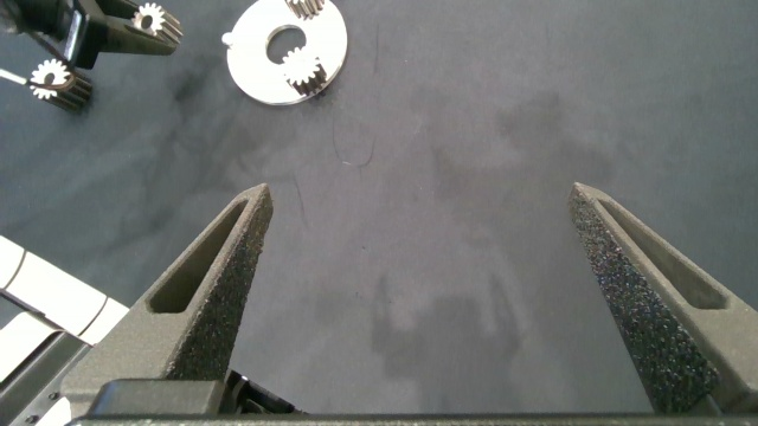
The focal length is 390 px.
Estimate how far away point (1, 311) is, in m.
0.462
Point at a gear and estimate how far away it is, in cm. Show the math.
Location: (303, 70)
Edge pixels: (288, 55), (320, 88)
Apparent span = sqrt((320 - 288)^2 + (88 - 55)^2) = 46 px
Real span: about 4.8 cm
Depth = focal length * real span / apparent span = 390 * 4.8 / 46 = 40.7 cm
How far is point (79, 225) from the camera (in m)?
0.433
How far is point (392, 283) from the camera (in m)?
0.366
